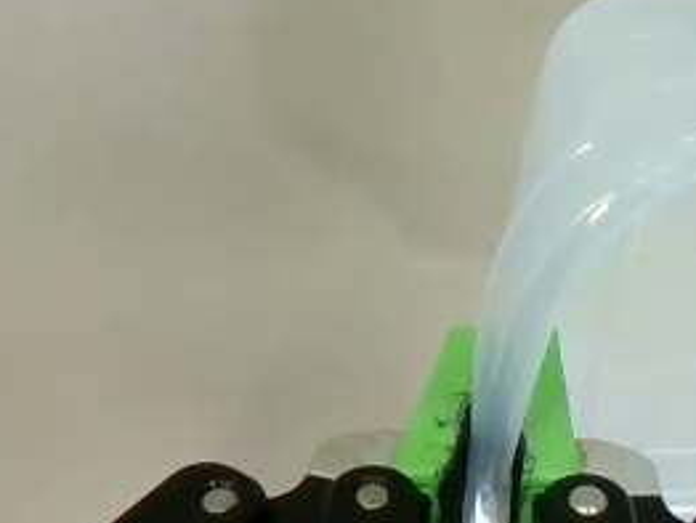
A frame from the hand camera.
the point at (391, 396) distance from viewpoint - 350 mm
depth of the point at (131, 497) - 367 mm
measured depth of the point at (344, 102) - 302 mm
